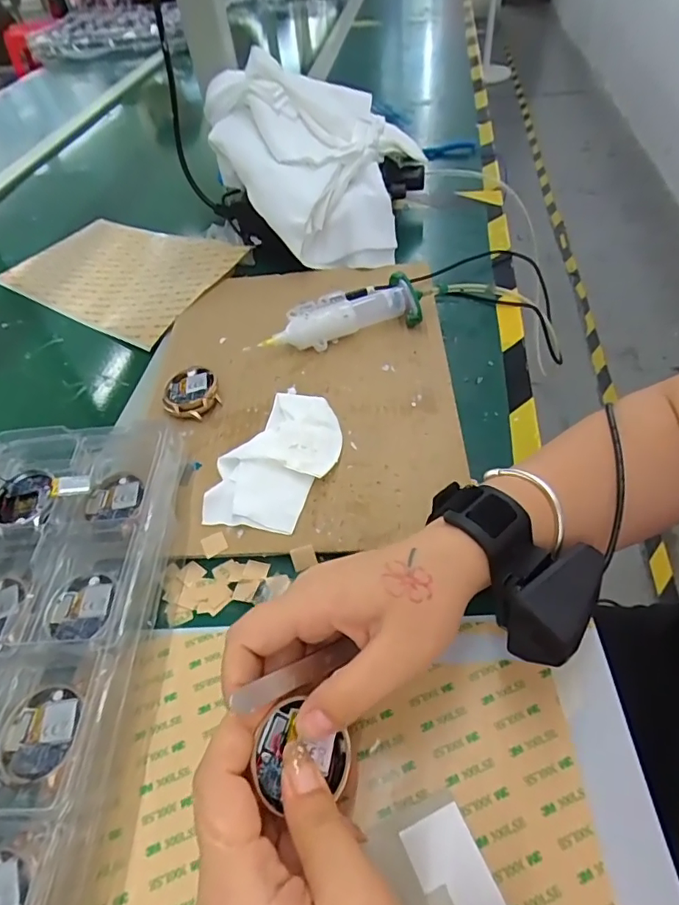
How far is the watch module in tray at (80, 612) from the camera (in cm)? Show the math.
Endpoints: (49, 608), (110, 607)
Actual size ~ 3.5 cm
Size in pixels = sqrt((110 - 49)**2 + (608 - 607)**2) = 61 px
Focal length ~ 510 px
Depth = focal length * actual size / size in pixels = 510 * 3.5 / 61 = 29.3 cm
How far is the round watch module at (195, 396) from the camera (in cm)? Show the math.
Endpoints: (162, 400), (221, 400)
Actual size ~ 4.9 cm
Size in pixels = 221 - 162 = 59 px
Depth = focal length * actual size / size in pixels = 510 * 4.9 / 59 = 42.4 cm
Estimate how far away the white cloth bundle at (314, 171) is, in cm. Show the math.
Endpoints: (212, 78), (395, 263)
Actual size ~ 27.6 cm
Size in pixels = sqrt((395 - 212)**2 + (263 - 78)**2) = 260 px
Depth = focal length * actual size / size in pixels = 510 * 27.6 / 260 = 54.1 cm
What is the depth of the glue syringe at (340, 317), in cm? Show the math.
Endpoints: (258, 345), (420, 302)
Actual size ~ 14.9 cm
Size in pixels = sqrt((420 - 258)**2 + (345 - 302)**2) = 168 px
Depth = focal length * actual size / size in pixels = 510 * 14.9 / 168 = 45.2 cm
